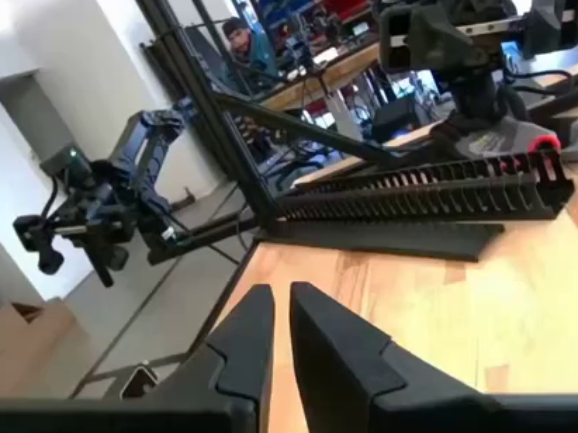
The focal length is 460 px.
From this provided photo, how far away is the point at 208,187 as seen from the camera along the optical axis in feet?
13.859

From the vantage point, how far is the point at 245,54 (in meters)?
2.971

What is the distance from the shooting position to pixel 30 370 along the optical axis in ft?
9.840

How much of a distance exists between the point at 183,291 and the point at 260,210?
2.364m

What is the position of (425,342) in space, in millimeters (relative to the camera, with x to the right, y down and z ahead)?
(105, 98, 361)

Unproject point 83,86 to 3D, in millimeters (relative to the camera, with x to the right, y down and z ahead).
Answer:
(-1954, -1238, 4244)

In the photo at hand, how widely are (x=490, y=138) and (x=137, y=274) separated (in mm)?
3593

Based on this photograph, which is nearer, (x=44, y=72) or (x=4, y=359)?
(x=4, y=359)

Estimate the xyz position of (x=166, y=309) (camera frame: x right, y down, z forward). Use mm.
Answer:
(-779, 594, 2849)

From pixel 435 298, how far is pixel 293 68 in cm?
229.9

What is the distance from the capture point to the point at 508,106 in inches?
22.94

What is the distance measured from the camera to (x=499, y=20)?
45.9 centimetres

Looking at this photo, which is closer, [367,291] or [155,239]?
[367,291]

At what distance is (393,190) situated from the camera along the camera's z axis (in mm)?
544

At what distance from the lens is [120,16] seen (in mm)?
4019

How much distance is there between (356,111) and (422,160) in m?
2.300

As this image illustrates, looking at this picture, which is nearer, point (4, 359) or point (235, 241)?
point (235, 241)

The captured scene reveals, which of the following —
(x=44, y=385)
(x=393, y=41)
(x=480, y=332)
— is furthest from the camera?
(x=44, y=385)

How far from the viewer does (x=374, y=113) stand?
2.739 metres

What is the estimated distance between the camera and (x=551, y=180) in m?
0.459

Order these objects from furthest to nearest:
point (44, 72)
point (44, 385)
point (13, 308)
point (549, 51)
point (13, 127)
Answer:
point (44, 72) → point (13, 127) → point (13, 308) → point (44, 385) → point (549, 51)

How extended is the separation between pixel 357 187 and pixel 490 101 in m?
0.194
